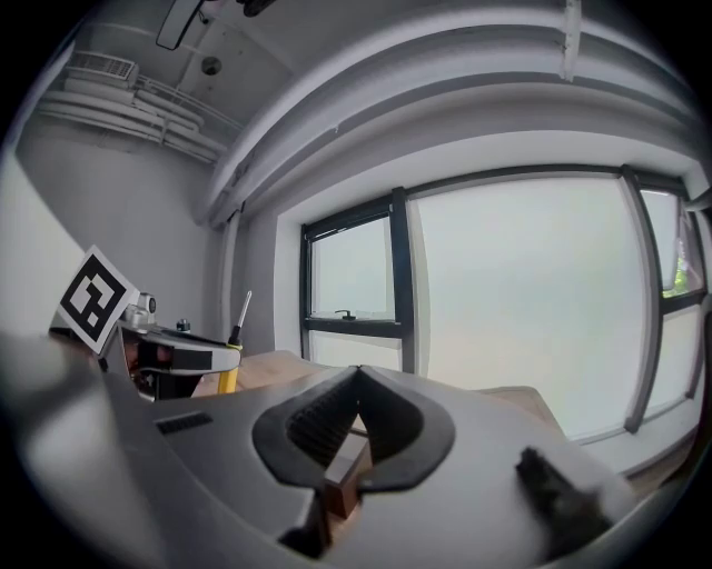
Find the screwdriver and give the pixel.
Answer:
(236, 328)

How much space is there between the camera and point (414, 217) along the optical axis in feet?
3.38

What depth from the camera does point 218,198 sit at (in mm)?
1409

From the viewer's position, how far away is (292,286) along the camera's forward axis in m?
1.37

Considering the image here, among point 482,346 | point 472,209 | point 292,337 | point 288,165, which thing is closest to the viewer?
point 482,346

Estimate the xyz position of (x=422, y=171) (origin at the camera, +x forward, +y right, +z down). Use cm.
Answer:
(83.8, 36.7, -65.1)

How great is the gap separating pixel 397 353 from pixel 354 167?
3.891 ft

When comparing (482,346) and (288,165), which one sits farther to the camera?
(288,165)

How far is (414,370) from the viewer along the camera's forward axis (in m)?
0.88

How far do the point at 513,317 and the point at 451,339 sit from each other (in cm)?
36.7

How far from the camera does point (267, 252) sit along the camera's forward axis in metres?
1.33

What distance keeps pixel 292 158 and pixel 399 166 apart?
743mm

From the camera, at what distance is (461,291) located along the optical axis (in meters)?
0.86

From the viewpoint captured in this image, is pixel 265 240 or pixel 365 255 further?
pixel 265 240

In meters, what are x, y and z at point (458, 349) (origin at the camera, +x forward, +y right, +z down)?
(0.842, 0.570, 0.378)

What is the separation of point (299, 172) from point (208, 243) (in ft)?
5.02

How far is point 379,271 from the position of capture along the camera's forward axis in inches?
45.07

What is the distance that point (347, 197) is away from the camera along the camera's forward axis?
111.1 centimetres
